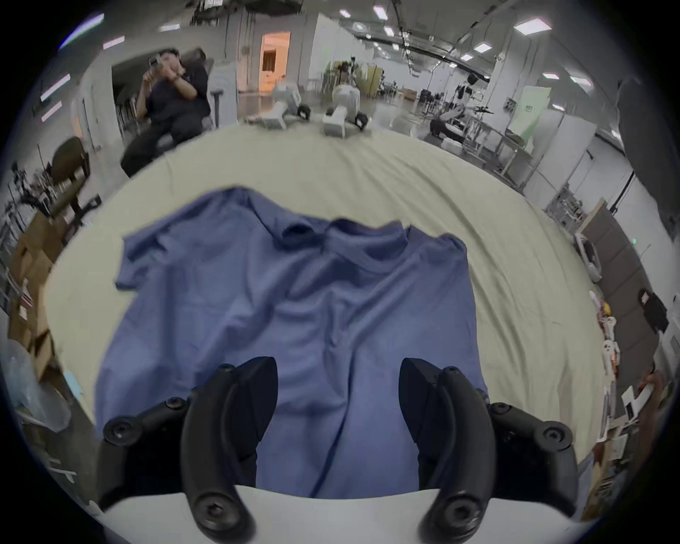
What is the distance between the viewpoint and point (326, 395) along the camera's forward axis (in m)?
0.151

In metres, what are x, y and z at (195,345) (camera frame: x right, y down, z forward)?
(-0.136, 0.068, 0.150)

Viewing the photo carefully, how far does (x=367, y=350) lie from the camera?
0.619ft

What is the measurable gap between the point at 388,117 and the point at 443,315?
450.2 cm

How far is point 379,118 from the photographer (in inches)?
119.43

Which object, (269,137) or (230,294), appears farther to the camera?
(269,137)

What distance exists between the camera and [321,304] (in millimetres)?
200

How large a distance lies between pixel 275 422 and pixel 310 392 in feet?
0.135

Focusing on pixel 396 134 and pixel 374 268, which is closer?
pixel 374 268

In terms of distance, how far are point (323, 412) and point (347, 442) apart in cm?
3.4

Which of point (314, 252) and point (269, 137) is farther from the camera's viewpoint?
point (269, 137)

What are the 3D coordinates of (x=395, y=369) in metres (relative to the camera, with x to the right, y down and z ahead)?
(0.058, 0.100, 0.189)

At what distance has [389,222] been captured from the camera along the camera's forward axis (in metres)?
0.277

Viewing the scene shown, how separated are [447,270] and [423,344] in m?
0.108

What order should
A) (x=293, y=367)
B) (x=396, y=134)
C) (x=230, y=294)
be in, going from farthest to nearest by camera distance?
(x=396, y=134), (x=230, y=294), (x=293, y=367)

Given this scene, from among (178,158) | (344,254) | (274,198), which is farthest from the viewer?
(178,158)

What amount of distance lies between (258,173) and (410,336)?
0.380 meters

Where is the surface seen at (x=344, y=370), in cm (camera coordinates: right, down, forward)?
(0.4, 8.7, 16.7)

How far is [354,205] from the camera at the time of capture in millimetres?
314

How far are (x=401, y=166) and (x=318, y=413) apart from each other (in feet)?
1.768

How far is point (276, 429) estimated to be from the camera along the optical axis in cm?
12.7

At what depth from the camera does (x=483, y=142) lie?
100.20 inches

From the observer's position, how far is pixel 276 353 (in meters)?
0.169
